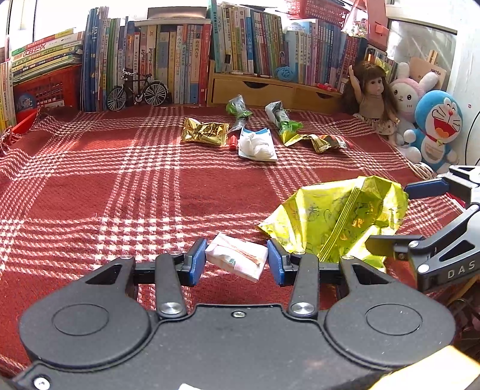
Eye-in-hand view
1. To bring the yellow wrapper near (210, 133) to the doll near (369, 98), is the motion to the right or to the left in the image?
right
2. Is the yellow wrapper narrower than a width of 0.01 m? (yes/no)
no
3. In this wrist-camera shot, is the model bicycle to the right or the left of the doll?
left
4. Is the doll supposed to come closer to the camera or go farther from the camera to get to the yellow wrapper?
closer
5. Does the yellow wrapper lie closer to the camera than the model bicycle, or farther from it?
closer
